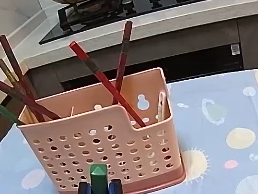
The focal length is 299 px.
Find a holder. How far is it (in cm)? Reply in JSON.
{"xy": [104, 142], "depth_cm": 35.1}
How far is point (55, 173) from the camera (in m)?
0.40
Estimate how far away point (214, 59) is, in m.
0.84
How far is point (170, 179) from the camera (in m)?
0.39
